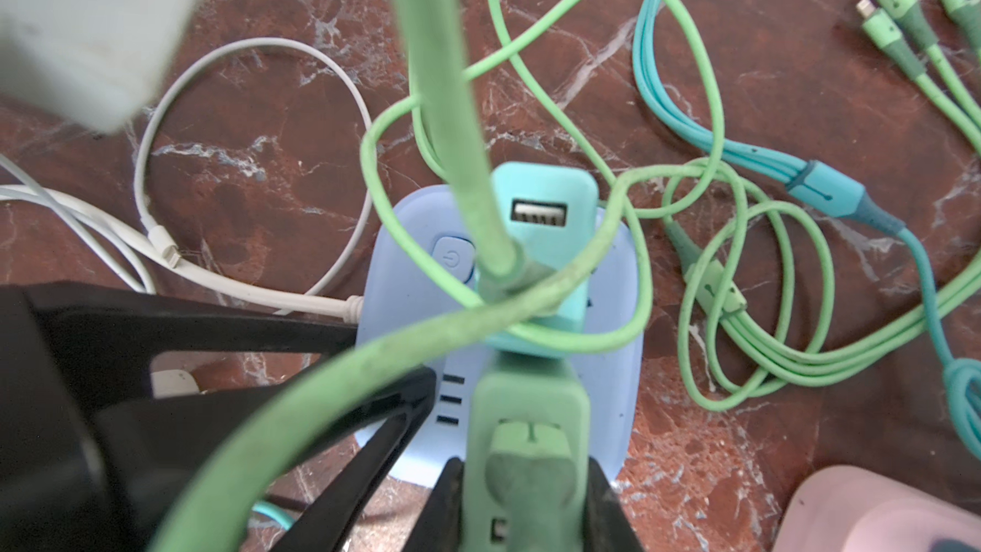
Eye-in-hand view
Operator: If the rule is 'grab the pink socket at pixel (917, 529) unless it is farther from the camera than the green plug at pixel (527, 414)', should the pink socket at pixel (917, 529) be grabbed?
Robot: no
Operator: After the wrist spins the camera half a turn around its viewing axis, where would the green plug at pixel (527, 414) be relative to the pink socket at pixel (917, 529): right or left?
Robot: right
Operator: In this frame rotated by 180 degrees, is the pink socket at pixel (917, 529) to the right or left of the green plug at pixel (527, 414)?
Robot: left
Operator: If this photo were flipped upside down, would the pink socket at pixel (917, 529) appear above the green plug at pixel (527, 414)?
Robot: yes
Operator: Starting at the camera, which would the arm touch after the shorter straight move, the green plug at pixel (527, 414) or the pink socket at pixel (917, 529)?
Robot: the green plug
